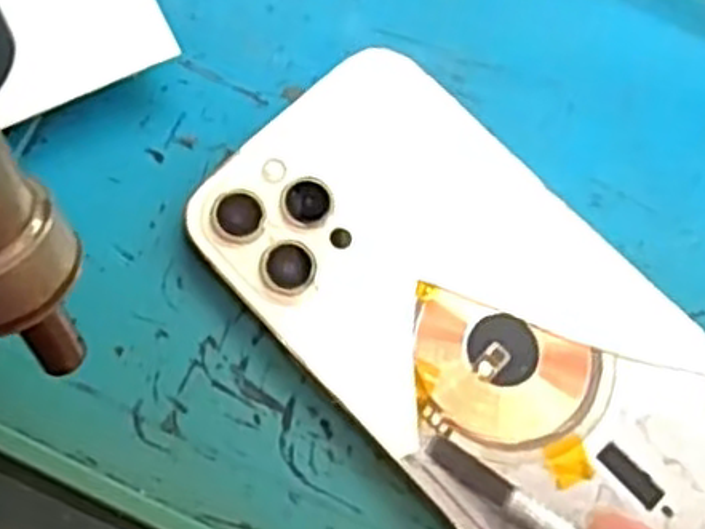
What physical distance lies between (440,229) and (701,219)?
0.07 meters

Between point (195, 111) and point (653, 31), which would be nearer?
point (195, 111)

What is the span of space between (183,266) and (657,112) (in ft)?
0.45

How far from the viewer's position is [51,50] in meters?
0.24

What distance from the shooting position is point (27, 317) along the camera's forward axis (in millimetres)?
166

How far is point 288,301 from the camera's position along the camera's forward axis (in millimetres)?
244

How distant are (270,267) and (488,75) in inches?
3.38

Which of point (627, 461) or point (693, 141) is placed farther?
point (693, 141)

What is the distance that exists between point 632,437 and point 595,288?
0.04 m

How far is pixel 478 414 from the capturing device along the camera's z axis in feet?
0.80

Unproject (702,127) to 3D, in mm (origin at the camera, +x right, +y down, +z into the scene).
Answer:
(95, -38, 284)

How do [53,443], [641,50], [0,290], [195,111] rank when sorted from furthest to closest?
[641,50]
[195,111]
[53,443]
[0,290]

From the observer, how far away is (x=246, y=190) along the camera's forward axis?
24.7 cm

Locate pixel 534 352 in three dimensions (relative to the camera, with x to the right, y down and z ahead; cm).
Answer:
(4.3, 2.1, 25.0)

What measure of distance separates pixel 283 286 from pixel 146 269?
0.04m

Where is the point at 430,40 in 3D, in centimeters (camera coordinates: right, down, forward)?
(2.2, -6.3, 27.8)

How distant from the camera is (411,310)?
247 millimetres

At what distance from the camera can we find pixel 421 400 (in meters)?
0.24

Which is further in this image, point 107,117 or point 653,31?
point 653,31

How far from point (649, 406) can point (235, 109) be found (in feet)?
0.42

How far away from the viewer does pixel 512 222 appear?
257mm

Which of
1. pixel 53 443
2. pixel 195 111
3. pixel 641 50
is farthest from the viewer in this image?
pixel 641 50

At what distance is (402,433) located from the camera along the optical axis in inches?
9.43
